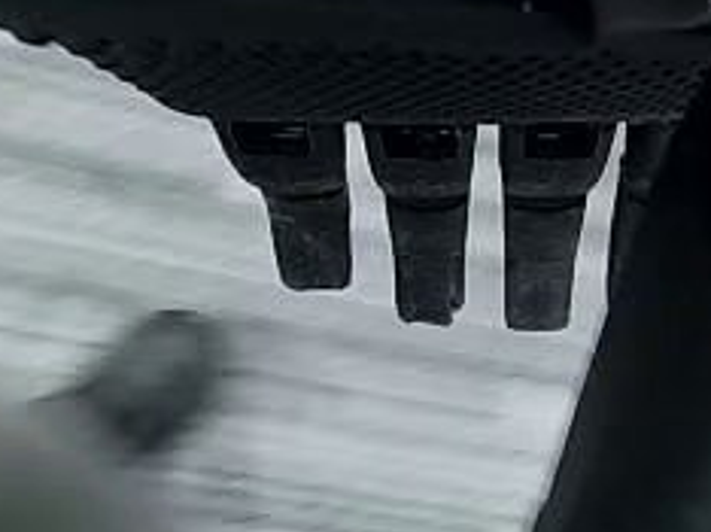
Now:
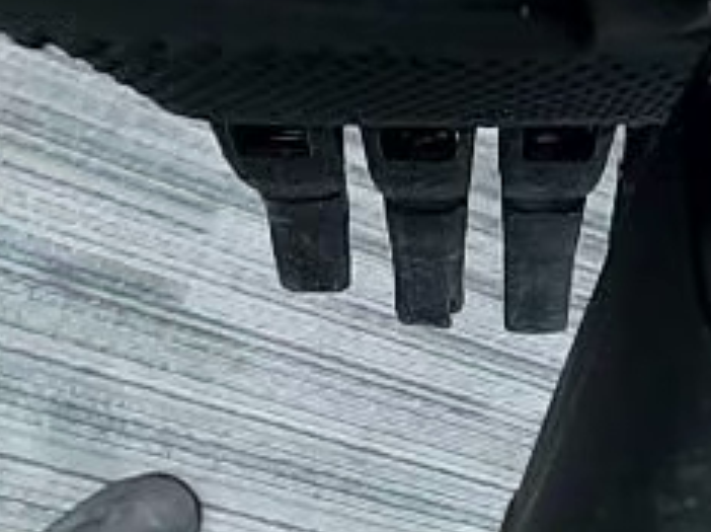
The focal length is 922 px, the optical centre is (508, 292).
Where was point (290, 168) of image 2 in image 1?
on the gripper
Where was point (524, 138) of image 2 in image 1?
on the gripper
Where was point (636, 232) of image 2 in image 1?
on the gripper
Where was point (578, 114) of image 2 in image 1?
on the gripper
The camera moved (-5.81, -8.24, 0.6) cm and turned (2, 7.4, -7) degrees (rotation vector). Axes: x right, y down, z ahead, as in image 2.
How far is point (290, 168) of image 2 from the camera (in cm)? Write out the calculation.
In image 1: it moves with the camera, so can't triangulate
Estimated depth ≈ 13.0 cm
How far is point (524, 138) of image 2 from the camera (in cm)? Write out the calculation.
In image 1: it moves with the camera, so can't triangulate
Estimated depth ≈ 11.6 cm
